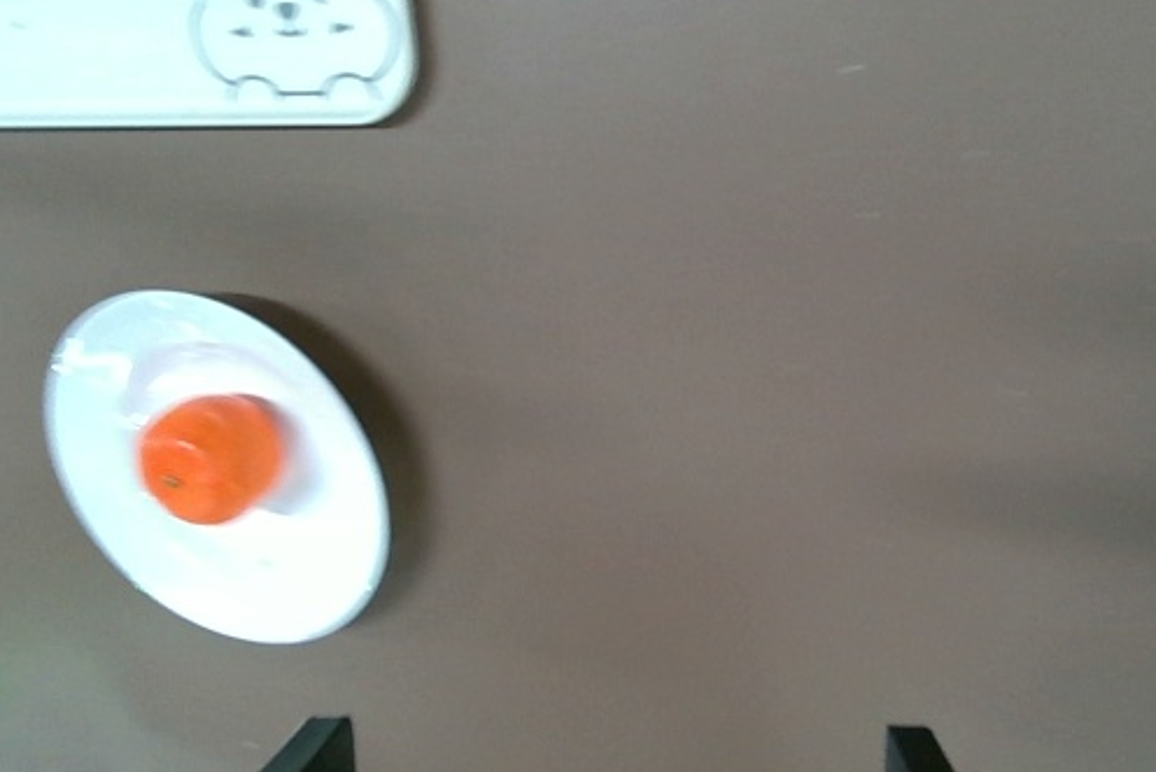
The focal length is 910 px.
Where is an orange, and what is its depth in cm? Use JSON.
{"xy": [210, 458], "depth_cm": 48.8}
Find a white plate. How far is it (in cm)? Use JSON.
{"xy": [285, 574], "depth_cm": 57.0}
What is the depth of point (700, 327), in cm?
45.1
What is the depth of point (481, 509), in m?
0.53
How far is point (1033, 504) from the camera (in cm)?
44.0
